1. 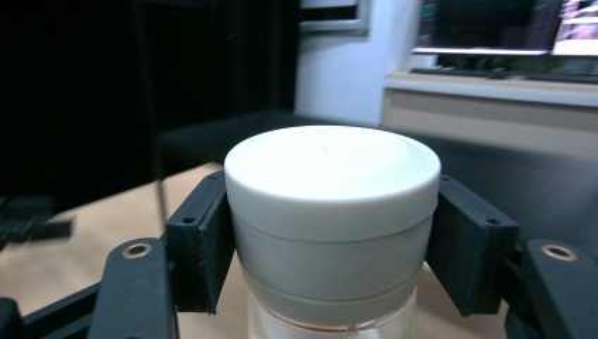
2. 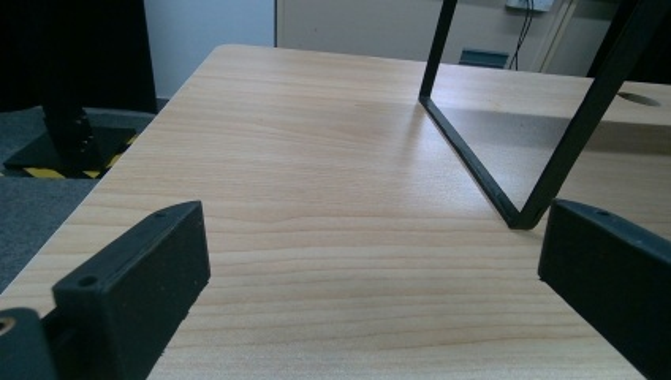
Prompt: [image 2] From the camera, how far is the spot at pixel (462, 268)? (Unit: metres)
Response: The spot at pixel (462, 268) sits about 0.208m away.

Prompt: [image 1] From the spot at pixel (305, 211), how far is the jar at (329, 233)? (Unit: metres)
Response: Just about 0.007m.

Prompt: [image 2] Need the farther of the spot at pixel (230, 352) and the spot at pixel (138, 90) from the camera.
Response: The spot at pixel (138, 90) is deeper.

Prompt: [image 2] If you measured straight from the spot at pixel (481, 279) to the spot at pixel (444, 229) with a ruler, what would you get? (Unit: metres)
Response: approx 0.046m

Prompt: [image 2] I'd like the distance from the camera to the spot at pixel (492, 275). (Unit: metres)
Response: The camera is 0.206m from the spot at pixel (492, 275).

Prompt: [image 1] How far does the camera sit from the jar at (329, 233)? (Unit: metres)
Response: 0.065m.

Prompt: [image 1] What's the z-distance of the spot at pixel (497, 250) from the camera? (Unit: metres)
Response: It's roughly 0.068m from the lens.

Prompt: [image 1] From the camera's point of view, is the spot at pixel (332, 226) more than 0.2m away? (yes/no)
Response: no

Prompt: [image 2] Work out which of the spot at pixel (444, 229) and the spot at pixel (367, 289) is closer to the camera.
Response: It looks like the spot at pixel (367, 289) is nearer.

